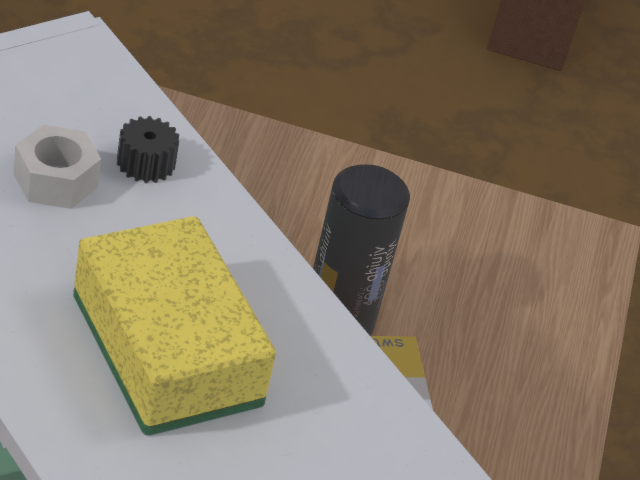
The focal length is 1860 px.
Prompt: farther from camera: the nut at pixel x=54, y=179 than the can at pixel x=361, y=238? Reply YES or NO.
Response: NO

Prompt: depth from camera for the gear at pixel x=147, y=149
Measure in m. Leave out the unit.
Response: 0.969

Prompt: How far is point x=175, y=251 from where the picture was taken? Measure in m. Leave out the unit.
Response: 0.891

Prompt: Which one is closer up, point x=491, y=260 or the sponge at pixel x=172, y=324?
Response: sponge at pixel x=172, y=324

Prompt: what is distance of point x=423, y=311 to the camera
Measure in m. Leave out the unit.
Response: 1.363

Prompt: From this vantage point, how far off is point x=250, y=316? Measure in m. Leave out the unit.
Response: 0.868

